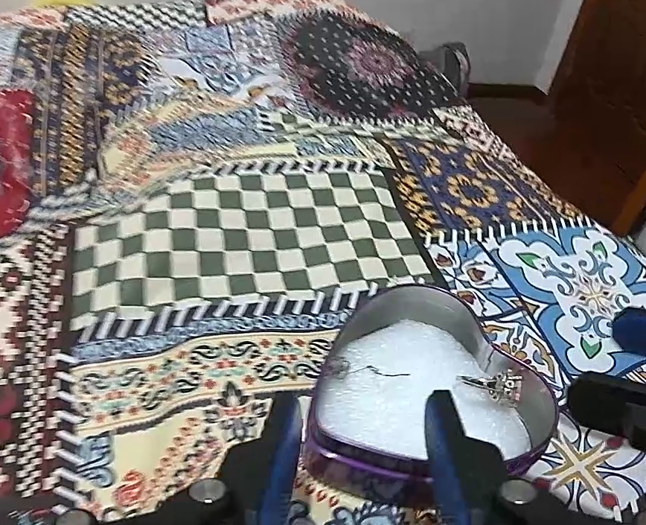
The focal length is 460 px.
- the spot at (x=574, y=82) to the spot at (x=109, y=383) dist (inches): 86.7
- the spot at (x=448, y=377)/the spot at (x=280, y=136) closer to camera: spot at (x=448, y=377)
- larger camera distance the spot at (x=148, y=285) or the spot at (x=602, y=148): spot at (x=602, y=148)
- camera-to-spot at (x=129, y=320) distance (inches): 8.3
